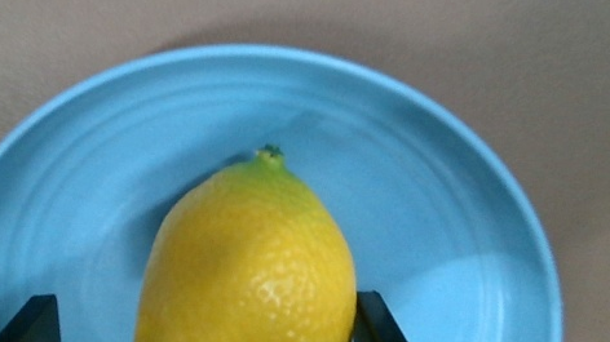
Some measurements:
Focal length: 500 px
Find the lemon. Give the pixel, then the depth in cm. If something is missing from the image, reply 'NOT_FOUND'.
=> (x=244, y=297), 12.0 cm
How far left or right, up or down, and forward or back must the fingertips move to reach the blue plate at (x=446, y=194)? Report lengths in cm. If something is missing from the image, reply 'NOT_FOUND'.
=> right 7.5 cm; up 3.6 cm; back 0.4 cm
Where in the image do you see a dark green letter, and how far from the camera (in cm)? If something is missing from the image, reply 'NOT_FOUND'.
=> NOT_FOUND
